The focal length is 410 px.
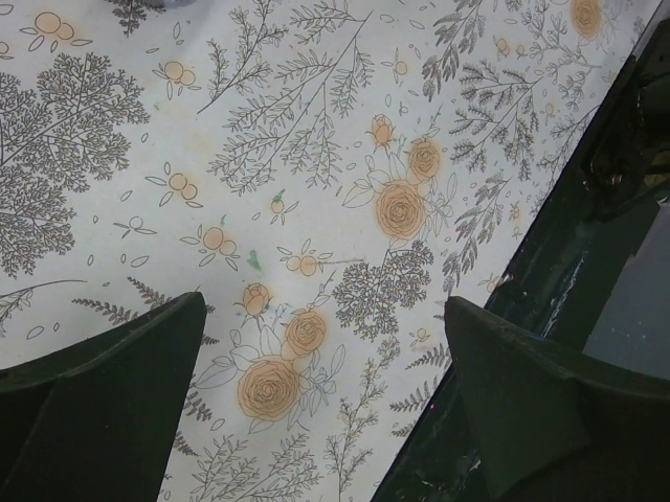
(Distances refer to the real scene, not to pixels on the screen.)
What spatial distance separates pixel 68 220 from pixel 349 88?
18.1cm

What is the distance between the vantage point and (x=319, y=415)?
268 millimetres

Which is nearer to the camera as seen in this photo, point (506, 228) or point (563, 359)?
point (563, 359)

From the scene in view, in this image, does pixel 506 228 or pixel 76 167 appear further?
pixel 506 228

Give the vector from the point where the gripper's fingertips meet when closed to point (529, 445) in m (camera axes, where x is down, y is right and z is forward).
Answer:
(0.022, 0.044, -0.063)

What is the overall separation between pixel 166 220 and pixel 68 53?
9.4 cm

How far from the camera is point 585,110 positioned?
35.9cm

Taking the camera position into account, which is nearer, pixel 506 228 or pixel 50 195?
pixel 50 195

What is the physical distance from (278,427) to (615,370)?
21.4cm

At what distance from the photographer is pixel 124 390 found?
94 mm

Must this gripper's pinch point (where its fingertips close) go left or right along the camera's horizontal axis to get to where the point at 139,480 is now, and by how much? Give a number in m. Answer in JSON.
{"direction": "left", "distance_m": 0.046}

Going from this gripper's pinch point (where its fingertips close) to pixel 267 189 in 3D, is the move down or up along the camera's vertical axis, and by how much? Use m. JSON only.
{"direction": "up", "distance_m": 0.057}

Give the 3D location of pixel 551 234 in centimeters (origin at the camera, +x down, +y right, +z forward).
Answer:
(-1.7, 19.4, 35.2)

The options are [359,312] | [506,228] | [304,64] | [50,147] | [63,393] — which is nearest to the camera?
[63,393]

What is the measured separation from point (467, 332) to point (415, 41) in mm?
236

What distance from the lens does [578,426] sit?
0.069 meters

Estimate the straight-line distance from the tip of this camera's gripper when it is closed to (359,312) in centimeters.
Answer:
13.0

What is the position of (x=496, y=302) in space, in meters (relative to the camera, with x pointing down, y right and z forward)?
(0.039, 0.137, 0.329)

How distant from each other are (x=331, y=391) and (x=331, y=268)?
8.2 centimetres

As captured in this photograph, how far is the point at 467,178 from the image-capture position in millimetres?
308

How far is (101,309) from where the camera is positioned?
21.4cm

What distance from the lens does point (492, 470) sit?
4.15 inches

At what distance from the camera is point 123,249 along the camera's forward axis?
0.217m

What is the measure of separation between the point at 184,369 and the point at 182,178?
12.8 centimetres

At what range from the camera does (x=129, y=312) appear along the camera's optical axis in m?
0.219

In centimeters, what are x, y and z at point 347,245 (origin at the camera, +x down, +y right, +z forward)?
(-0.6, 1.3, 27.0)

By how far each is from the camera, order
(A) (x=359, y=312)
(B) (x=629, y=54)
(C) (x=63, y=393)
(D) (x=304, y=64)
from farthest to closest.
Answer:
(B) (x=629, y=54), (A) (x=359, y=312), (D) (x=304, y=64), (C) (x=63, y=393)
